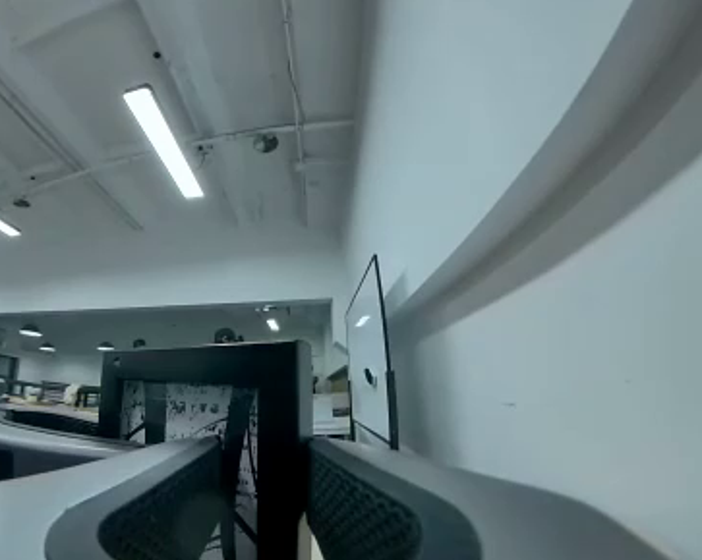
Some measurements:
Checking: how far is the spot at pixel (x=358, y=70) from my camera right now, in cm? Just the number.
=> 190.4
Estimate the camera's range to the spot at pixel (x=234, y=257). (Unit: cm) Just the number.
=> 357.2
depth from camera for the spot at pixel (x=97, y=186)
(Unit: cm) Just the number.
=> 240.1
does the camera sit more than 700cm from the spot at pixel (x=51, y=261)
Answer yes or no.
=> no
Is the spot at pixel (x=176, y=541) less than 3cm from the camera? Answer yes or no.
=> no
